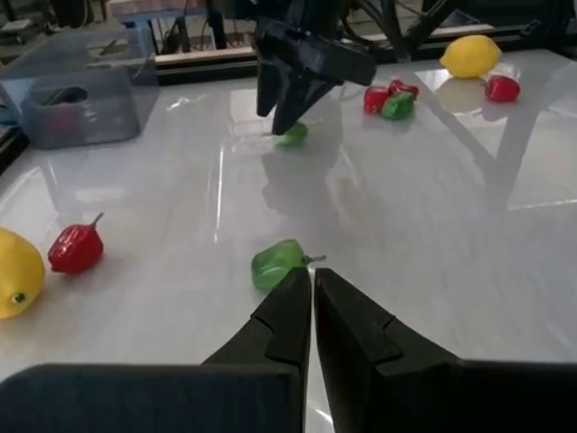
sensor-to-surface at (494, 108) distance:
43 cm.
viewer distance to the surface at (522, 272):
24 cm.
dist the surface at (459, 31) to the surface at (522, 272):
51 cm.
the surface at (17, 106) z-depth:
39 cm.
